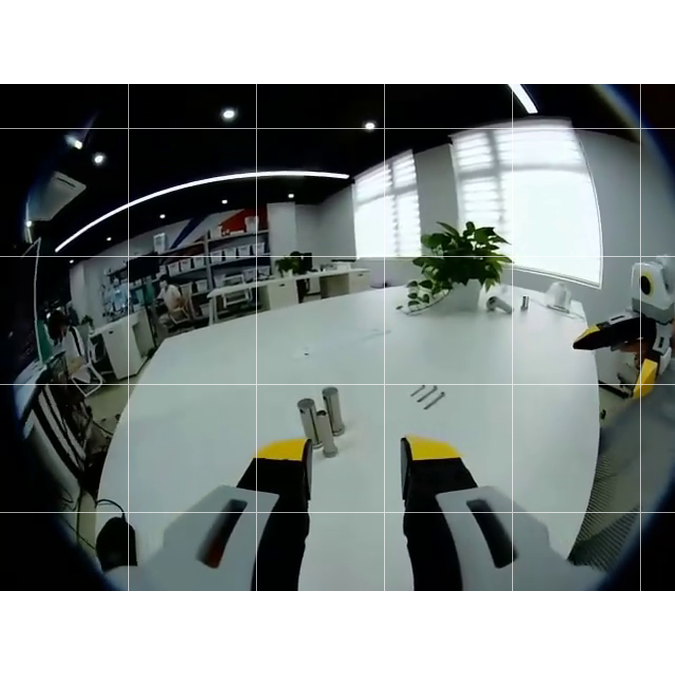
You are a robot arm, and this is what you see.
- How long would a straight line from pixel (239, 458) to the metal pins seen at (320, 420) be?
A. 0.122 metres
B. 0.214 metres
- A. 0.122 metres
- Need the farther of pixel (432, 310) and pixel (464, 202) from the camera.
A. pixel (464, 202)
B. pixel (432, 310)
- A. pixel (464, 202)
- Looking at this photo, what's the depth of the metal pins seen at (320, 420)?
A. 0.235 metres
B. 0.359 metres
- A. 0.235 metres
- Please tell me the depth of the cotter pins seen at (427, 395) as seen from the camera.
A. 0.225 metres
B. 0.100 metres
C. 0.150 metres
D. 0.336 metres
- D. 0.336 metres
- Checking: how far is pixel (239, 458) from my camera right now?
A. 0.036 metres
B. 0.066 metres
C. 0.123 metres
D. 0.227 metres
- D. 0.227 metres
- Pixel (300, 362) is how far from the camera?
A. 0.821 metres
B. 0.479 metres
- B. 0.479 metres
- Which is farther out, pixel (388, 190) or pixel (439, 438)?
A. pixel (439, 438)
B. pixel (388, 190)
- B. pixel (388, 190)
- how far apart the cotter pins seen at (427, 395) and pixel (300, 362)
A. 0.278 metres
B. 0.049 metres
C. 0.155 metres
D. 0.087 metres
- A. 0.278 metres
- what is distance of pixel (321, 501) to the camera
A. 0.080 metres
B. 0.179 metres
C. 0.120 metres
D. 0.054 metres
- B. 0.179 metres
